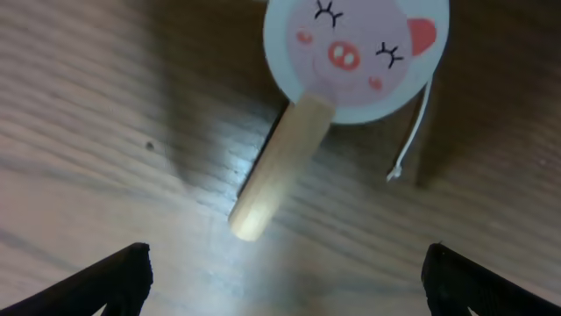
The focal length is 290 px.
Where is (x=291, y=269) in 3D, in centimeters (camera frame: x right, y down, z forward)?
(0.4, 5.2, 13.5)

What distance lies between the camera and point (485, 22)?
82 millimetres

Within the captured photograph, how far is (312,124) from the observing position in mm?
87

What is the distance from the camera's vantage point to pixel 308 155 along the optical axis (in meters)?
0.093

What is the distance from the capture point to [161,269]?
14.2 centimetres

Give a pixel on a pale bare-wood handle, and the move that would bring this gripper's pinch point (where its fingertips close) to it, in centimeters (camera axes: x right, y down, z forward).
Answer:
[280, 167], offset (0.0, -3.1, -0.2)

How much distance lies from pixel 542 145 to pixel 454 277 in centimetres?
5.9

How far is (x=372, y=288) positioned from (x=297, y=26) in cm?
12.2

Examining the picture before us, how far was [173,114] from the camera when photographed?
103mm

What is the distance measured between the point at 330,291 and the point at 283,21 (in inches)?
4.86

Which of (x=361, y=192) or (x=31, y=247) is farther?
(x=31, y=247)

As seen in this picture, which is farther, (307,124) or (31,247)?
(31,247)

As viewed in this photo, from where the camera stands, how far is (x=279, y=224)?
4.85 inches

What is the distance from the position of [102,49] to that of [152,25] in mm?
20

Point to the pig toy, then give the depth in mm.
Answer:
(355, 53), 79 mm

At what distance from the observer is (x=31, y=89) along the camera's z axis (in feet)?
0.336

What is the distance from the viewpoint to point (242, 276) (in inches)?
5.51

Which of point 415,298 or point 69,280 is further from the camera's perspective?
point 415,298

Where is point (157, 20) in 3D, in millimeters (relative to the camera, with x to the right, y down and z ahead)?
(-39, -43, 89)
